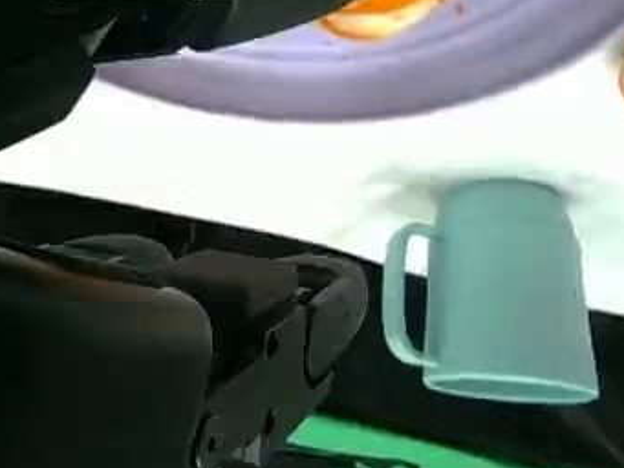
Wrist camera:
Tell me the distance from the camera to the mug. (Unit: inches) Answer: 12.5 in from the camera.
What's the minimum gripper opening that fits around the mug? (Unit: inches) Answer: Somewhere near 3.7 in.
